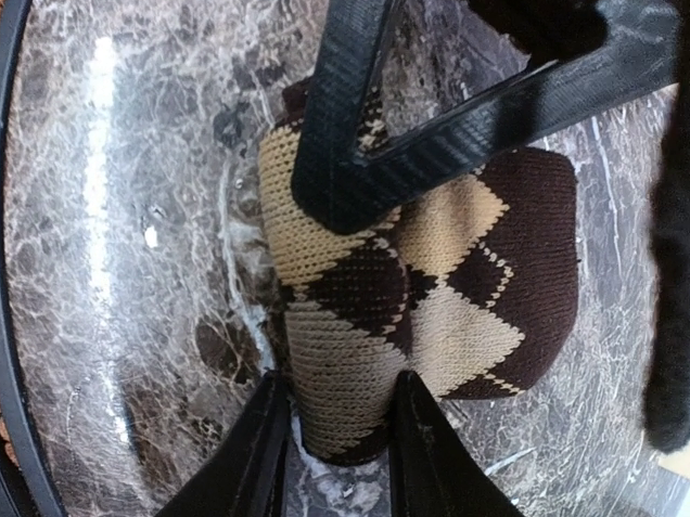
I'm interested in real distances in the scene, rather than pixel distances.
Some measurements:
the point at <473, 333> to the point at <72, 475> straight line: 0.122 m
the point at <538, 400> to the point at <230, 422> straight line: 0.123 m
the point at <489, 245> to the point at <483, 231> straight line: 0.004 m
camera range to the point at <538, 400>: 0.136 m
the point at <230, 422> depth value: 0.091 m
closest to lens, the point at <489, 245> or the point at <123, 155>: The point at <123, 155>
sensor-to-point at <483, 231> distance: 0.097 m
